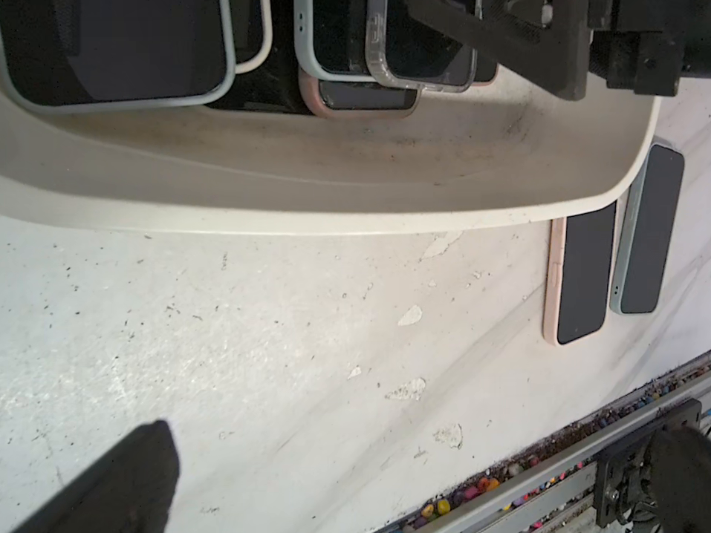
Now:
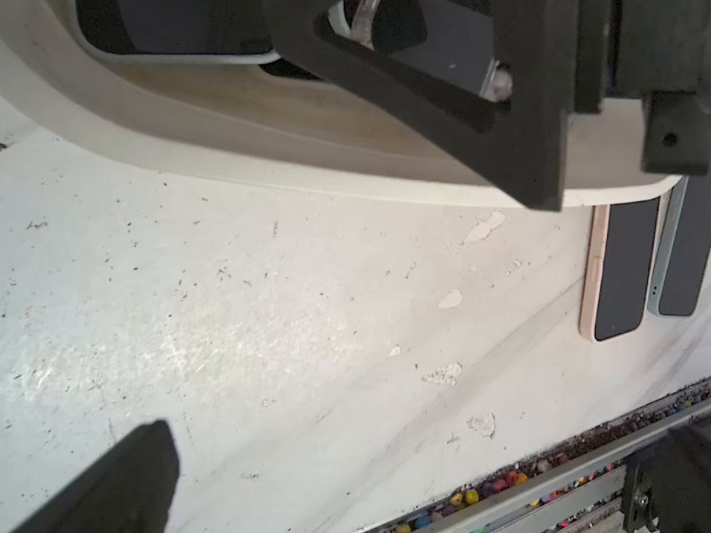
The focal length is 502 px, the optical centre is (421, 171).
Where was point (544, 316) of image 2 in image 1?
[506, 324]
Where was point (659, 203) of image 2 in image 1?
[616, 205]
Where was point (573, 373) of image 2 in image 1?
[539, 378]
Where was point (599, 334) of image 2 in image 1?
[562, 337]
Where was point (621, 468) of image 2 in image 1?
[592, 464]
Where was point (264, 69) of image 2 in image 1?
[209, 106]
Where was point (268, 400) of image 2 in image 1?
[225, 432]
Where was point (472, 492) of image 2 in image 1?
[443, 502]
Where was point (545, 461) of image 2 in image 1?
[516, 464]
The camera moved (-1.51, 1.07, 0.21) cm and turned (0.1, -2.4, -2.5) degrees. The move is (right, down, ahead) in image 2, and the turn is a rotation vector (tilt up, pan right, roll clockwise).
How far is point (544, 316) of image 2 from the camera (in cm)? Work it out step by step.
Same point in image 1: (506, 324)
Lens distortion: small, but non-square pixels can throw off triangulation
Depth by eye: about 36.1 cm
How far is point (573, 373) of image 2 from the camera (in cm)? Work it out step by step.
Same point in image 1: (539, 378)
Lens distortion: small, but non-square pixels can throw off triangulation
Depth by eye: about 39.3 cm
